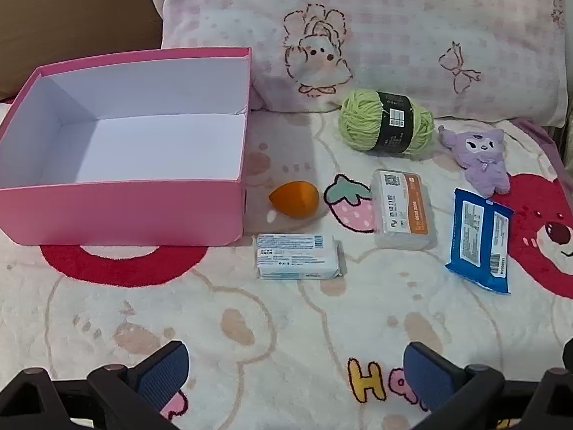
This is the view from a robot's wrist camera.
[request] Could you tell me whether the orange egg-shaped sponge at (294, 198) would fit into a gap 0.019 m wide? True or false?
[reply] false
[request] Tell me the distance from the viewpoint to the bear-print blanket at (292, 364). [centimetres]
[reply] 33 cm
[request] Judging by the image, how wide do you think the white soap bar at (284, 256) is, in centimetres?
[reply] 5 cm
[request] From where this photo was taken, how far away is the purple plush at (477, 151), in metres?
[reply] 0.44 m
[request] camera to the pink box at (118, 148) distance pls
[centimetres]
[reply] 42 cm
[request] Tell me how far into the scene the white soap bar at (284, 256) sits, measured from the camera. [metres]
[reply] 0.36 m
